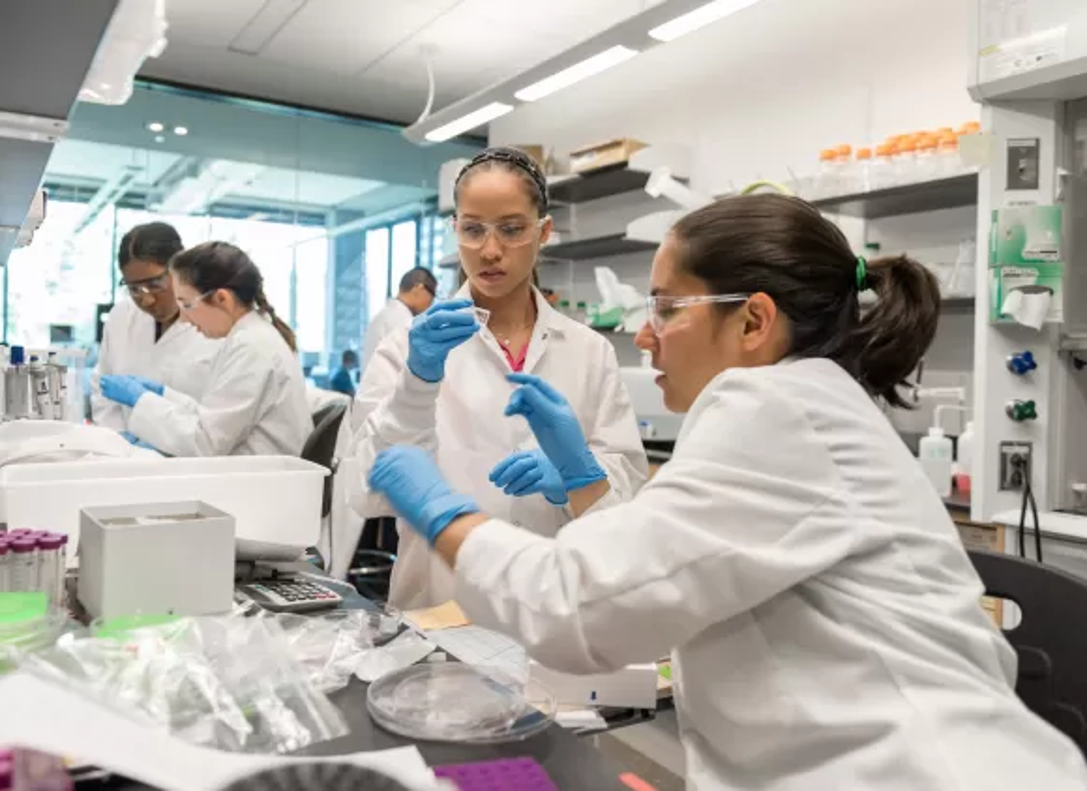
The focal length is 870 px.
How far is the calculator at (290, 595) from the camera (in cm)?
123.3
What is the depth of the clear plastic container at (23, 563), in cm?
105.0
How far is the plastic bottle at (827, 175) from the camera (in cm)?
326.7
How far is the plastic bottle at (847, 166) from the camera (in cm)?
324.4
